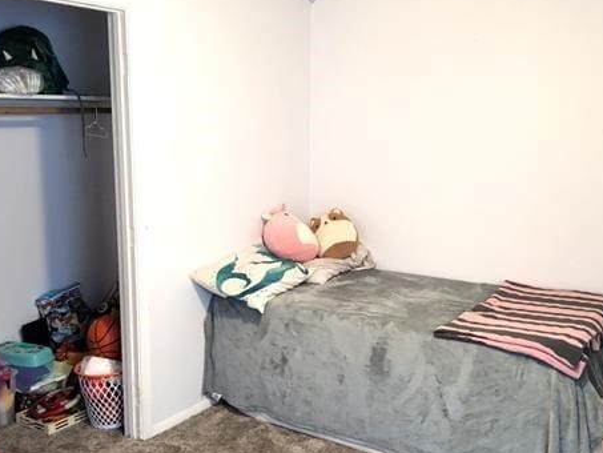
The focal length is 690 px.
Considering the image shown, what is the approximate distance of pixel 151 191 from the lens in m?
3.06

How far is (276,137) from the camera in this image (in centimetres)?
381

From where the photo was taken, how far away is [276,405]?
10.6 feet

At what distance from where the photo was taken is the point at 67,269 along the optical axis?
12.3 ft

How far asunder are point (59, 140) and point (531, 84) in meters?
2.41

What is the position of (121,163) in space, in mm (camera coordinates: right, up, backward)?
(-772, 271, -2983)

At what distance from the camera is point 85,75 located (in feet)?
12.3

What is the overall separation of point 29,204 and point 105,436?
1.23 m

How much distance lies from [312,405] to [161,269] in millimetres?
925

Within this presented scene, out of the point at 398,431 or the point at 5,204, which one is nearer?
the point at 398,431

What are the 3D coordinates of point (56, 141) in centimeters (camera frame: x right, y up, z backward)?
(-127, 44, -361)

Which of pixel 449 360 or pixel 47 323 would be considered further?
pixel 47 323

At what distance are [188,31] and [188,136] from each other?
48 cm

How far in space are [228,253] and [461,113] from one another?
141 centimetres

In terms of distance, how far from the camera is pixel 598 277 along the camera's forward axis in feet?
10.7

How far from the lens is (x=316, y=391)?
10.1 ft

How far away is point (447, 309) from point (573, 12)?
1501mm

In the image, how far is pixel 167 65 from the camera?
3.08 m

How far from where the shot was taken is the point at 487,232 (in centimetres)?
353

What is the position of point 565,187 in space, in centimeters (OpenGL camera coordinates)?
(127, 19, -328)

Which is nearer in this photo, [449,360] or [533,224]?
[449,360]
